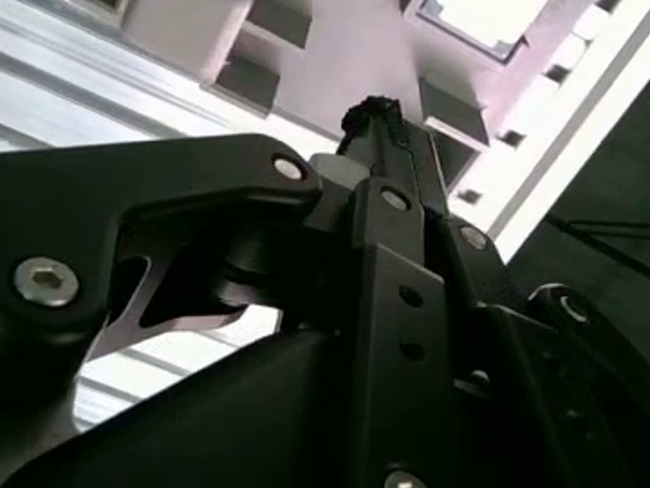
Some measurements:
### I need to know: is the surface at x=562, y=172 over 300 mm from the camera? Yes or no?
yes

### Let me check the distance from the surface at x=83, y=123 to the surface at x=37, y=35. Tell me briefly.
It's about 49 mm.

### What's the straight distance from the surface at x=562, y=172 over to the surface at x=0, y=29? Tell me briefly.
About 291 mm, straight-line.

